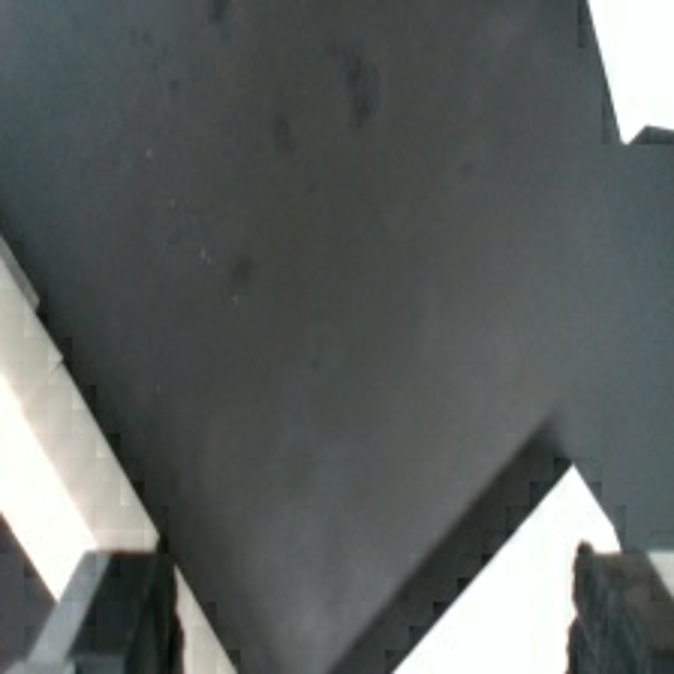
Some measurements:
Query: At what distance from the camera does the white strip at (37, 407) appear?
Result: 17.1 cm from the camera.
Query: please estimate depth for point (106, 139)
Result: Point (106, 139) sits about 17.7 cm away.
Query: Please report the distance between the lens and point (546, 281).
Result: Somewhere near 19.3 cm.
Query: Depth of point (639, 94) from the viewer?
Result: I'd say 18.1 cm.
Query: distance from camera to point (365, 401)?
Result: About 19.8 cm from the camera.
